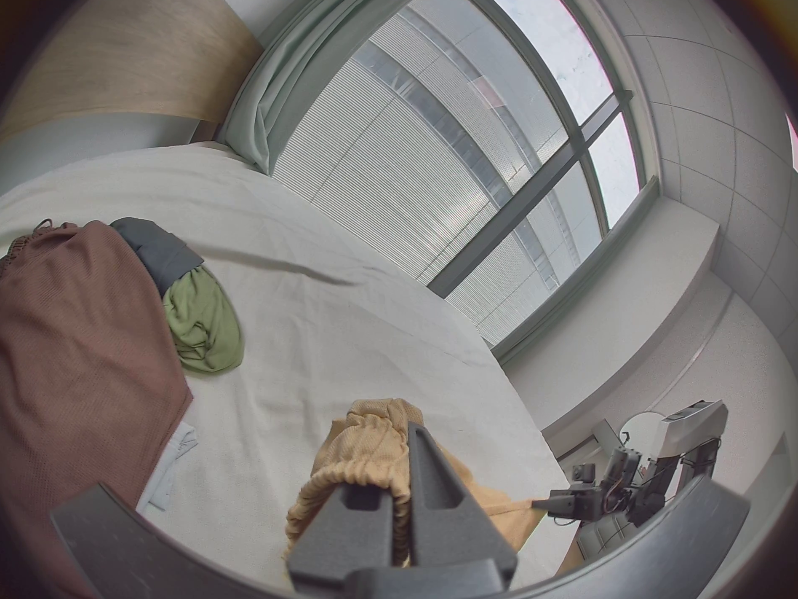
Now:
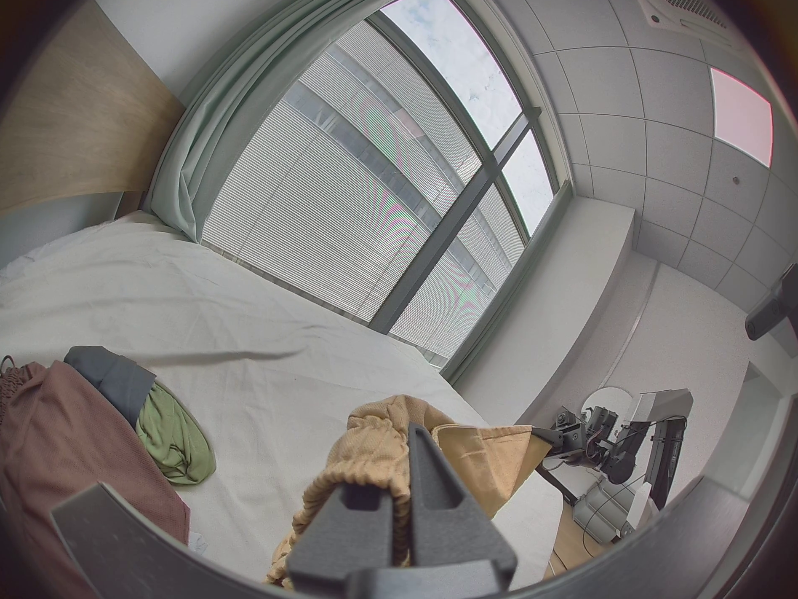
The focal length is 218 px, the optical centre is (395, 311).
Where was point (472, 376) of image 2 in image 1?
[522, 363]
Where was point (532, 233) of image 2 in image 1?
[612, 225]
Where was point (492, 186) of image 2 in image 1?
[575, 166]
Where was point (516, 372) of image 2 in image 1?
[567, 370]
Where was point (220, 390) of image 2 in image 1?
[268, 293]
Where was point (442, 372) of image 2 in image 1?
[493, 350]
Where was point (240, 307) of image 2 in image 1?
[305, 233]
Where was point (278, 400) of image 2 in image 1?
[327, 319]
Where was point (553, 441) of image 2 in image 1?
moved
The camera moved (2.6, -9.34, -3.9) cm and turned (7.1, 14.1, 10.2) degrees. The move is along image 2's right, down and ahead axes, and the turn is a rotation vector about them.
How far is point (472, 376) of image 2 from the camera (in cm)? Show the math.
In image 1: (522, 363)
Lens distortion: too large to triangulate
Estimated depth ≈ 211.1 cm
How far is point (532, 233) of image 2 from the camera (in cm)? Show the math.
In image 1: (612, 225)
Lens distortion: too large to triangulate
Estimated depth ≈ 211.1 cm
